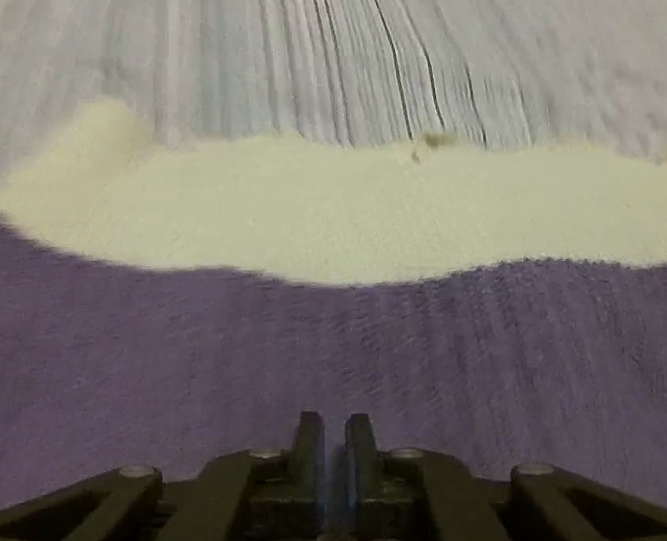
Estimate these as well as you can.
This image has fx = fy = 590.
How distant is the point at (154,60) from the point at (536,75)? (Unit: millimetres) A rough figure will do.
around 209 millimetres
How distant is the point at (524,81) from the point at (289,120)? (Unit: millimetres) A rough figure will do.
around 138 millimetres
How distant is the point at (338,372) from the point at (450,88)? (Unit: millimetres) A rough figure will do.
around 180 millimetres
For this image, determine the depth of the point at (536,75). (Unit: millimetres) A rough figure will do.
around 314 millimetres
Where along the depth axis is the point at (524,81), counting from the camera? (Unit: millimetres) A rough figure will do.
around 309 millimetres
